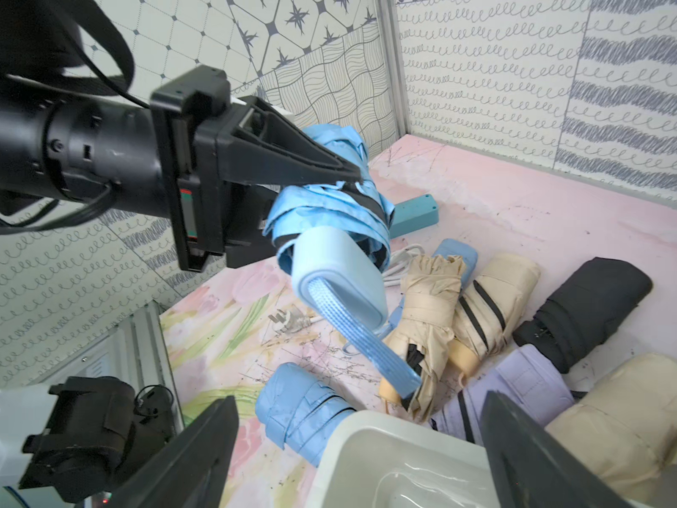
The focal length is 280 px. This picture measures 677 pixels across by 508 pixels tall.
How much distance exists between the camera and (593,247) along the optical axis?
38.9cm

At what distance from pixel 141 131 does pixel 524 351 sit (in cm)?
36.4

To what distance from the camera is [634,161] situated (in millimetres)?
424

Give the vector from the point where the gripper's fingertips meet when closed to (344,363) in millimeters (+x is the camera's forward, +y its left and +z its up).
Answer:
(301, -2, -92)

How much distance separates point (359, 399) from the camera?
14.17 inches

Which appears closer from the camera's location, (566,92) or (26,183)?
(26,183)

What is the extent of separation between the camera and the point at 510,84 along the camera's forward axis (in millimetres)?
510

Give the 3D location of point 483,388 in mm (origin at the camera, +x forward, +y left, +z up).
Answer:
(284, -149, -128)

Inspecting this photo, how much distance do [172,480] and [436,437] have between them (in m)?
0.17

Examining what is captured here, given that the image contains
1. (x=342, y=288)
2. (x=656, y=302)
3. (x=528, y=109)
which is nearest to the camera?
(x=342, y=288)

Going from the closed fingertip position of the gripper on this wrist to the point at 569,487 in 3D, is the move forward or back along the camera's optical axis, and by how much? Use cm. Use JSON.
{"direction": "back", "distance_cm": 3.9}

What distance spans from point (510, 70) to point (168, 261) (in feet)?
2.44

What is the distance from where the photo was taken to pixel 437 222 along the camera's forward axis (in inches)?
20.19

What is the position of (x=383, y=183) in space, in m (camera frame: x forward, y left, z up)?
(0.645, -0.105, 0.153)

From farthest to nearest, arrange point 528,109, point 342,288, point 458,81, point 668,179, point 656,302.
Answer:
point 458,81, point 528,109, point 668,179, point 656,302, point 342,288

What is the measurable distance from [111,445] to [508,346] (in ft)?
1.45

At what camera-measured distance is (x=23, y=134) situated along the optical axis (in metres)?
0.14

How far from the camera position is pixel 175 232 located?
0.17 metres

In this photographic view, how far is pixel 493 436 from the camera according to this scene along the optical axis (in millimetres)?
87

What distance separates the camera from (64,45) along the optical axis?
142 millimetres

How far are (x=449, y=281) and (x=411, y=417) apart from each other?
145 mm

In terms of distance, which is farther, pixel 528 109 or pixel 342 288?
pixel 528 109

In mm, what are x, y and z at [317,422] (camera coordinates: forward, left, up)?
(321, 23, -174)

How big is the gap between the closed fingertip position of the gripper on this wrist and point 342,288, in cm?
4.2

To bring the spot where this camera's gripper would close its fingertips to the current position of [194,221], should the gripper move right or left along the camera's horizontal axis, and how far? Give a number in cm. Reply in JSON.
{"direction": "left", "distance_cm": 8.5}

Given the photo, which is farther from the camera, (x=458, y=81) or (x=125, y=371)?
(x=458, y=81)

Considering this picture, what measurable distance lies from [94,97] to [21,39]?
31mm
